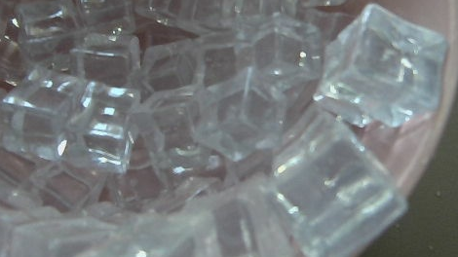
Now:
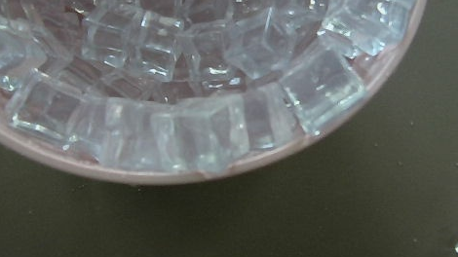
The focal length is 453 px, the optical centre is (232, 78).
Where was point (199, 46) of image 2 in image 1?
[161, 122]
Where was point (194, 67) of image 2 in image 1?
[157, 148]
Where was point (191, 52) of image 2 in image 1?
[151, 130]
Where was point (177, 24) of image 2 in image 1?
[132, 96]
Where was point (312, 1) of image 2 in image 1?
[302, 54]
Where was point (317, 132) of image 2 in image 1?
out of view
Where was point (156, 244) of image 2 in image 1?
out of view
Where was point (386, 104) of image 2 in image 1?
hidden
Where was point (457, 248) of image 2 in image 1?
out of view
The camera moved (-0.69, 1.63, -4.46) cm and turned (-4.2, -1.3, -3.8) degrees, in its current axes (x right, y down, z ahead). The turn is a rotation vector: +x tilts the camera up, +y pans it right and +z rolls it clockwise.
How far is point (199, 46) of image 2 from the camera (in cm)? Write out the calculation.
Same point in image 1: (161, 122)
Lens distortion: small
Without the rotation = (161, 122) rotated by (4.2, 1.3, 3.8) degrees = (170, 84)
Disparity in y = 84 - 46 = 38 px
Pixels from centre = 84 - 78 = 6 px
Depth = (focal length * move down - pixels from centre * move ahead) / disparity = (453 * 1.63 - 6 * (-4.46)) / 38 = (738.39 - (-26.76)) / 38 = 765.15 / 38 = 20.1 cm
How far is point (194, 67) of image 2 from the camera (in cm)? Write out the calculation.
Same point in image 1: (157, 148)
Lens distortion: small
Without the rotation = (157, 148) rotated by (4.2, 1.3, 3.8) degrees = (165, 109)
Disparity in y = 109 - 67 = 42 px
Pixels from centre = 109 - 78 = 31 px
Depth = (focal length * move down - pixels from centre * move ahead) / disparity = (453 * 1.63 - 31 * (-4.46)) / 42 = (738.39 - (-138.26)) / 42 = 876.65 / 42 = 20.9 cm
